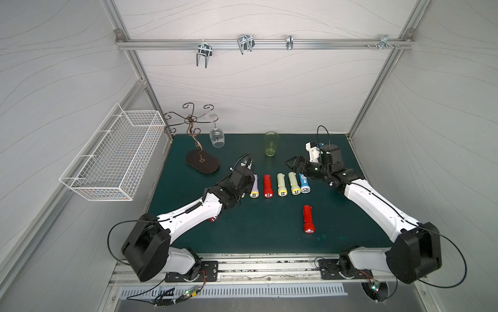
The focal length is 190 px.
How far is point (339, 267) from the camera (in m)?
0.73
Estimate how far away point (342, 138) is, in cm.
123.8
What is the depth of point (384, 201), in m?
0.50
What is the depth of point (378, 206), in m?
0.49
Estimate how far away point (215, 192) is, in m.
0.61
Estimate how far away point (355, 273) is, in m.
0.69
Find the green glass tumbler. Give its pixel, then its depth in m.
(270, 137), 1.060 m
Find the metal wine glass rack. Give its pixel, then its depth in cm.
(191, 120), 86.4 cm
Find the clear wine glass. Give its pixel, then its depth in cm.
(217, 135), 91.5 cm
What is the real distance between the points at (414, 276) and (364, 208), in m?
0.17
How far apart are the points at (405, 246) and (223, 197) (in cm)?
46.3
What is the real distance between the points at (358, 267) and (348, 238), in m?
0.22
